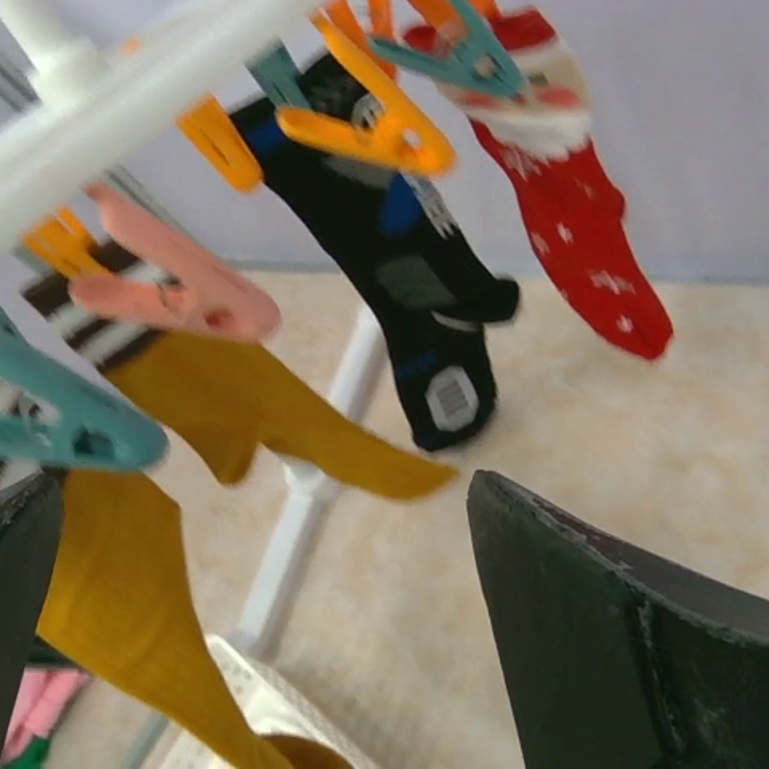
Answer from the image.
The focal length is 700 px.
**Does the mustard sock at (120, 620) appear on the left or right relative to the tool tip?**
Left.

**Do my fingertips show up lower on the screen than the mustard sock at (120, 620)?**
No.

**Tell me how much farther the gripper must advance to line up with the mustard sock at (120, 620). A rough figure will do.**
3 centimetres.

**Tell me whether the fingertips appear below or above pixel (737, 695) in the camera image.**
Above.

